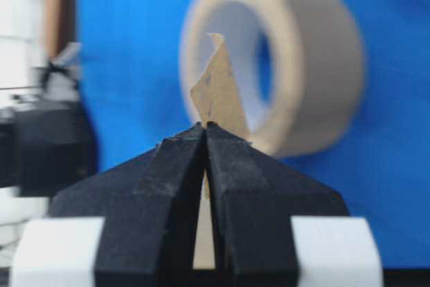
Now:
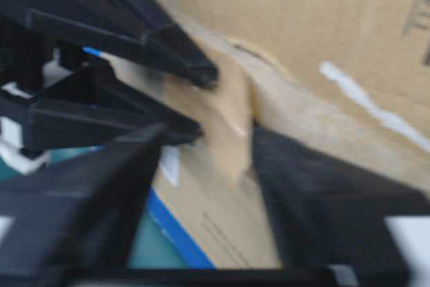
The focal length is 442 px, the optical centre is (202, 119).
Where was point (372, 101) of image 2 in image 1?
out of view
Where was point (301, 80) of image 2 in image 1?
out of view
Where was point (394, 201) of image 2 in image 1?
on the gripper
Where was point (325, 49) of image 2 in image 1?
out of view
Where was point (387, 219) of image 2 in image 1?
on the gripper
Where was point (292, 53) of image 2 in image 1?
out of view
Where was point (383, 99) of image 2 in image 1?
out of view
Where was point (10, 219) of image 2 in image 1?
on the gripper
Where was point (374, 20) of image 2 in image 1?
out of view
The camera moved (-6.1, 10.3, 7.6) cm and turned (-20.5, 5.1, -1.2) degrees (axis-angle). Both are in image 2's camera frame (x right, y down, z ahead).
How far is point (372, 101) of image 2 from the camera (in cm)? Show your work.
Match in image 1: out of view, so can't triangulate
Depth ≈ 12.2 cm
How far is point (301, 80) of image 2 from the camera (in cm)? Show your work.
Match in image 1: out of view, so can't triangulate
Depth ≈ 14.1 cm
